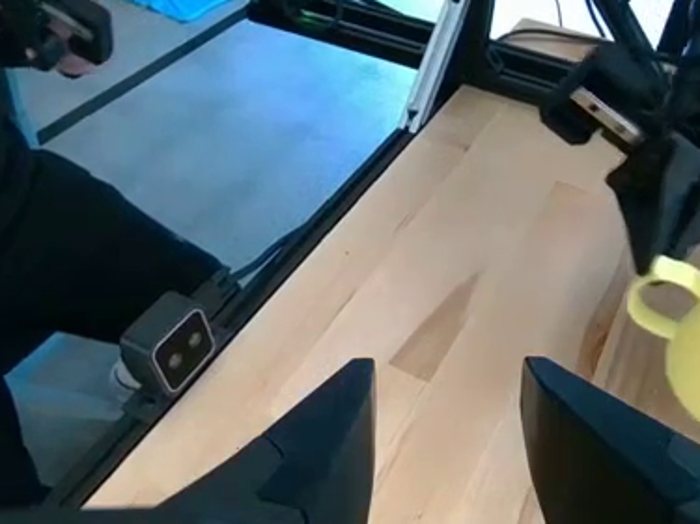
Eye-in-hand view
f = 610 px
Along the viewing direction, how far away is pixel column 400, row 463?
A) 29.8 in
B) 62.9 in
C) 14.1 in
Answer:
C) 14.1 in
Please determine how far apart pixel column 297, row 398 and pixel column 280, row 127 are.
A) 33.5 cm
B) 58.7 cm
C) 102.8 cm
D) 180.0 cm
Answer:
D) 180.0 cm
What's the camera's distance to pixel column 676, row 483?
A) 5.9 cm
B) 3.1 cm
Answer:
A) 5.9 cm
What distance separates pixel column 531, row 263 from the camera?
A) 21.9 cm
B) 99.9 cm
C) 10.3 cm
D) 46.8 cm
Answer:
D) 46.8 cm
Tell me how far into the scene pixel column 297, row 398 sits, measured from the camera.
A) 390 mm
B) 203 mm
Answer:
A) 390 mm
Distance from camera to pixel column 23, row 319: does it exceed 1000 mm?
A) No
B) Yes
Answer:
A) No
